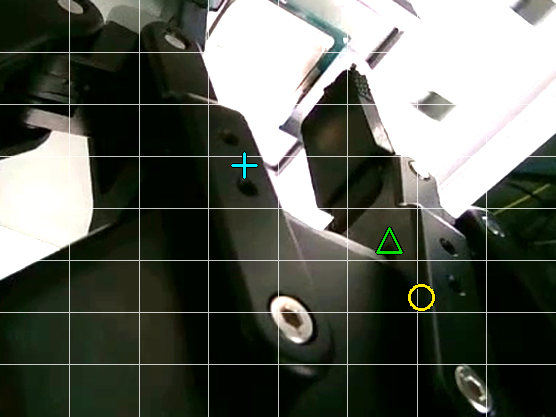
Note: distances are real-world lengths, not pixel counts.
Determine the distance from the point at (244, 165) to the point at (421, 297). About 1.4 inches.
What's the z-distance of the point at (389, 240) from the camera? About 4.3 inches.
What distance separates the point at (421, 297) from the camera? About 3.6 inches.
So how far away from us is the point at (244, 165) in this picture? About 3.5 inches.
